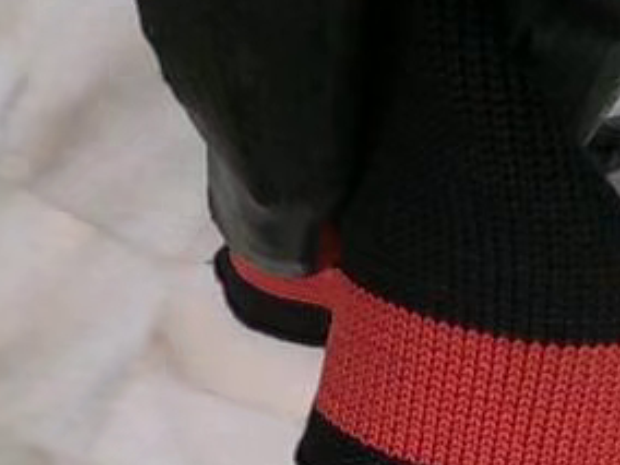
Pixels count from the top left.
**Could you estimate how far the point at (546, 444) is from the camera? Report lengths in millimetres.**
~61 millimetres

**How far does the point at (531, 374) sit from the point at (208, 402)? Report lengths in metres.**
~0.843 metres

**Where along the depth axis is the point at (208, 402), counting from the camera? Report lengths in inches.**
~34.6 inches

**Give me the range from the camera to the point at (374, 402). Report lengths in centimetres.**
~6.6 centimetres

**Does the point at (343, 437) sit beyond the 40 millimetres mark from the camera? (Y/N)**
Y

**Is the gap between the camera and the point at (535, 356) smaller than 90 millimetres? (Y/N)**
Y

